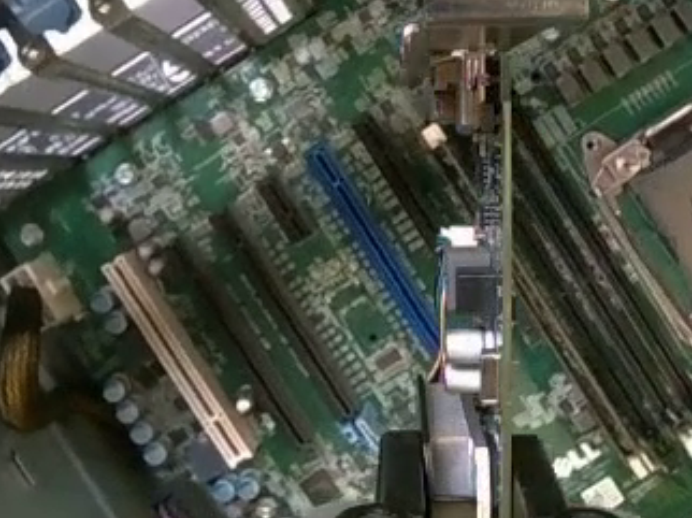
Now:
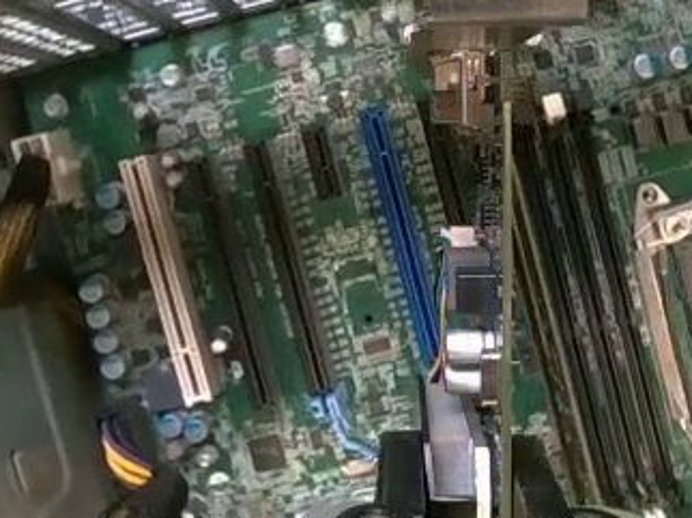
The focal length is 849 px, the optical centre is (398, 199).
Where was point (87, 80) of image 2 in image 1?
[52, 202]
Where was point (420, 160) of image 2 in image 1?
[373, 178]
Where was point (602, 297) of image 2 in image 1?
[580, 251]
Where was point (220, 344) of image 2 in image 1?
[244, 403]
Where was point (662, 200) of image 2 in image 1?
[607, 145]
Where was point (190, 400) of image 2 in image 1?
[233, 462]
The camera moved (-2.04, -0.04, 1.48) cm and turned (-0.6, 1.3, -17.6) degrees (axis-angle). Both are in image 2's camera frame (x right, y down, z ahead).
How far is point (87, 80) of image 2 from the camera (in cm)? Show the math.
Same point in image 1: (52, 202)
Lens distortion: small
With the camera's turn undone = (52, 202) rotated by (0.6, -1.3, 17.6) degrees = (46, 84)
Disparity in x = 46 - 87 = -41 px
Pixels from centre = 46 - 398 = -352 px
Depth = (focal length * move right - pixels from centre * move ahead) / disparity = (849 * (-2.04) - (-352) * 1.48) / (-41) = (-1731.96 - (-520.96)) / (-41) = -1211 / (-41) = 29.5 cm
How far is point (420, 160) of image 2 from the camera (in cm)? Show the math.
Same point in image 1: (373, 178)
Lens distortion: small
With the camera's turn undone = (373, 178) rotated by (0.6, -1.3, 17.6) degrees = (363, 160)
Disparity in x = 363 - 420 = -57 px
Pixels from centre = 363 - 398 = -35 px
Depth = (focal length * move right - pixels from centre * move ahead) / disparity = (849 * (-2.04) - (-35) * 1.48) / (-57) = (-1731.96 - (-51.8)) / (-57) = -1680.16 / (-57) = 29.5 cm
